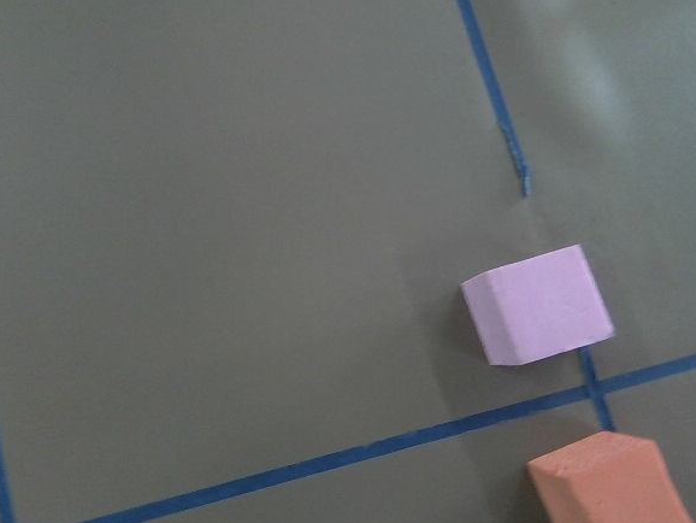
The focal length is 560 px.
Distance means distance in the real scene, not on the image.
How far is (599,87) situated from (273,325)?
0.984ft

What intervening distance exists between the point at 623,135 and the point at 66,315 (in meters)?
0.412

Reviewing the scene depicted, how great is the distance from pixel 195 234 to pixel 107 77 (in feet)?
0.424

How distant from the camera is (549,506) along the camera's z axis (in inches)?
13.50

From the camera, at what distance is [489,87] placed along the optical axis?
0.417 meters

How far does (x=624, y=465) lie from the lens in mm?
305

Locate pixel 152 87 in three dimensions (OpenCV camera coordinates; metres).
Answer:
(-0.138, -0.123, 0.395)

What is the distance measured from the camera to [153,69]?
1.303 ft

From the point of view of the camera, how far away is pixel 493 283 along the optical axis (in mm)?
328

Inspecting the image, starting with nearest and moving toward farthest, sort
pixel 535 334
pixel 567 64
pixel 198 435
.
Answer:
pixel 535 334
pixel 198 435
pixel 567 64

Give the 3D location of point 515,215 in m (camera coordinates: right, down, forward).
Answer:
(0.120, -0.033, 0.401)

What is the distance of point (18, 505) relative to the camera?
13.32 inches

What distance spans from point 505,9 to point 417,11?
6.8 centimetres

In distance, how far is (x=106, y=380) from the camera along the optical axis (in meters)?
0.356

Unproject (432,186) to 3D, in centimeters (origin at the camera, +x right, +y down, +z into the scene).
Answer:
(6.0, -5.4, 40.0)

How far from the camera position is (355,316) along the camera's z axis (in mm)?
379

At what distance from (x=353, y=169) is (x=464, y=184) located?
3.16 inches

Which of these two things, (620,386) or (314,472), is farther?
(620,386)

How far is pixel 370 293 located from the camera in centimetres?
38.3

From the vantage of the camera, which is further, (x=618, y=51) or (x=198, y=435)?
(x=618, y=51)

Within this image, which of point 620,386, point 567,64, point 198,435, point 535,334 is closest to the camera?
point 535,334

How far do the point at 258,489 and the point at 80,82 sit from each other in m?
0.302
